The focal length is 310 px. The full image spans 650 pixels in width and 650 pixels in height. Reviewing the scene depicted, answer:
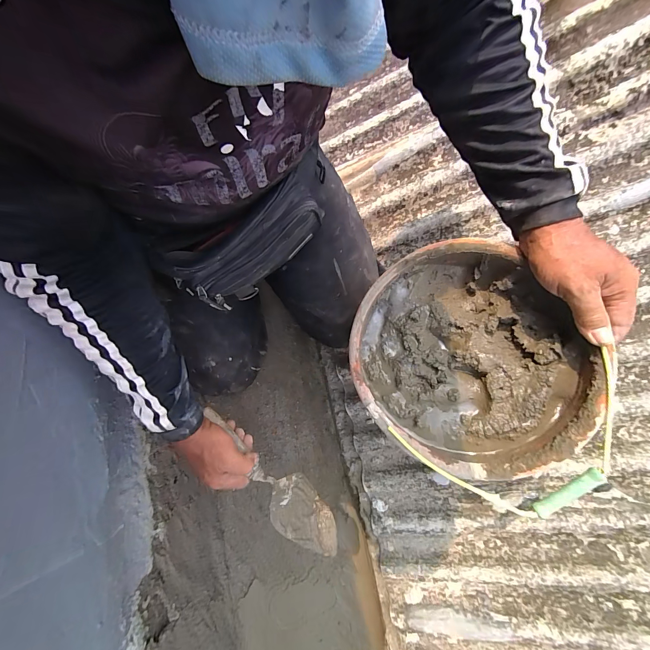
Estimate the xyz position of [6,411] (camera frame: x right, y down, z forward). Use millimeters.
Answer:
(-301, 82, 291)

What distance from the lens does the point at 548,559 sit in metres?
0.479

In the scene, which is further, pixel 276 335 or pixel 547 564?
pixel 276 335

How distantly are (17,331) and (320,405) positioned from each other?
53.8 cm

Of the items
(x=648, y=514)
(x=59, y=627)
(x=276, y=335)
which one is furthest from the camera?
(x=276, y=335)

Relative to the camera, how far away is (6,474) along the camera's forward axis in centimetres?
28.2

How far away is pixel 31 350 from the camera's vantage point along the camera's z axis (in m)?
0.327

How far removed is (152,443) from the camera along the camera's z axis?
1.723 feet

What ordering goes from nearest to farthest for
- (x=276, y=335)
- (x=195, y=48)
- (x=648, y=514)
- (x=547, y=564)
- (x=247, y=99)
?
1. (x=195, y=48)
2. (x=247, y=99)
3. (x=648, y=514)
4. (x=547, y=564)
5. (x=276, y=335)

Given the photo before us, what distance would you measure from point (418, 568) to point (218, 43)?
724 millimetres

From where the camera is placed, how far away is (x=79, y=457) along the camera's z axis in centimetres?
36.1

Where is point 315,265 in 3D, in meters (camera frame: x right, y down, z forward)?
(-0.014, -0.092, 0.473)

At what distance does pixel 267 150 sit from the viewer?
10.52 inches

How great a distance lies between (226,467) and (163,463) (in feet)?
0.638

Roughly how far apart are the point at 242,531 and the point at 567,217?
778mm

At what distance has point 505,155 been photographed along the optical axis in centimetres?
31.6

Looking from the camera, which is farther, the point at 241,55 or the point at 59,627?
the point at 59,627

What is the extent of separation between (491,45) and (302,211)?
23.4cm

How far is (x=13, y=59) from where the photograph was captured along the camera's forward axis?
0.466 feet

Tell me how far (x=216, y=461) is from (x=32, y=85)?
0.401 m

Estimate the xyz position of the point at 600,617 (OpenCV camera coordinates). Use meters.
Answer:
(0.398, 0.422, 0.445)

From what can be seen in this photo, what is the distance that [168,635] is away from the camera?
17.73 inches

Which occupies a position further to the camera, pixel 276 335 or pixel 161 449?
pixel 276 335
